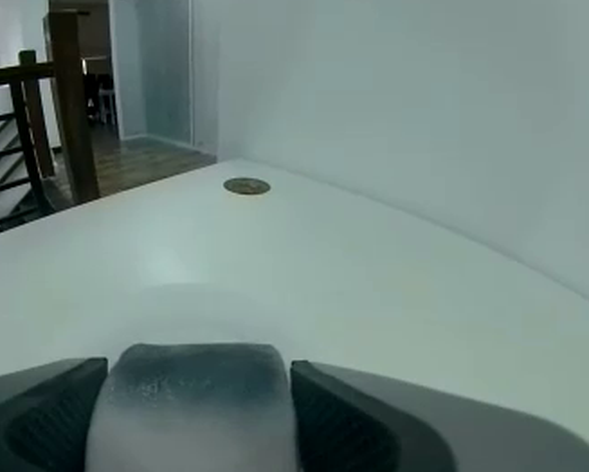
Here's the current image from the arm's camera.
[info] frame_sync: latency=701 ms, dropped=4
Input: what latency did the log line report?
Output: 701 ms
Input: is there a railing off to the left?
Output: yes, there is
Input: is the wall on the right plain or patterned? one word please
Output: plain
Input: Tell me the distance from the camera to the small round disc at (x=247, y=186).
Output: 0.375 metres
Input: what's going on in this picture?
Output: a gripper is over a white surface with a small round disc near the far corner, next to a pale wall, with a dark railing and a wood-look floor in the background.
